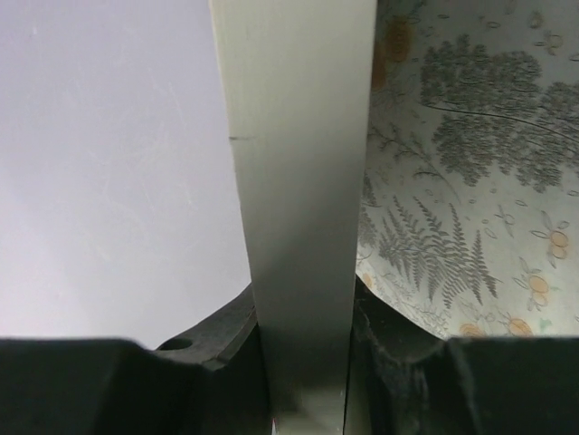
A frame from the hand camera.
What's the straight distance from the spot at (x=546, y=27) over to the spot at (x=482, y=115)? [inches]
2.3 inches
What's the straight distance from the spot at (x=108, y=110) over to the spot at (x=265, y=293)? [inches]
25.3 inches
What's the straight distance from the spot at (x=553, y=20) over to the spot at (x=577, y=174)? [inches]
2.8 inches
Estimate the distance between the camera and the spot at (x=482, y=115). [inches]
8.7 inches
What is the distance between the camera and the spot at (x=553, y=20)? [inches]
6.5 inches
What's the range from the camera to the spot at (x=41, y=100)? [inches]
23.7 inches
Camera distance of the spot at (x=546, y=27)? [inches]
6.7 inches
